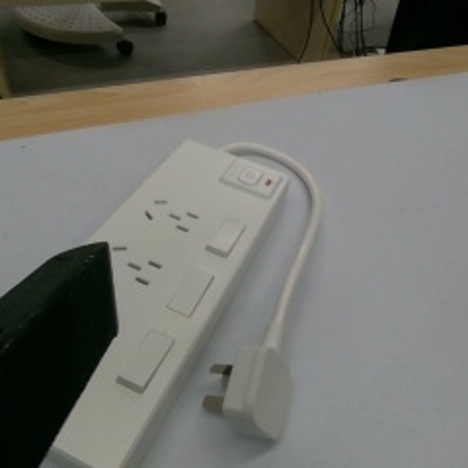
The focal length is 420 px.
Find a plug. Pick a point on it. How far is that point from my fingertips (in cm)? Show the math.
Where the fingertips would meet: pixel (291, 262), depth: about 11.4 cm
Plug: pixel (254, 404), depth: about 18.3 cm
Ahead = object depth - fingertip depth = 18.3 - 11.4 = 6.9 cm
Right of the fingertips: about -1.0 cm
Down from the fingertips: about 6.6 cm
Total distance = sqrt(ahead^2 + right^2 + down^2) = sqrt(6.9^2 + (-1.0)^2 + 6.6^2) = 9.6 cm
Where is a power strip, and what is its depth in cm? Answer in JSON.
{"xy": [184, 231], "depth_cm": 25.8}
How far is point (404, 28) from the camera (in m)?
1.073
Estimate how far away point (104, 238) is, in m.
0.246
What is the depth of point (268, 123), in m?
0.391
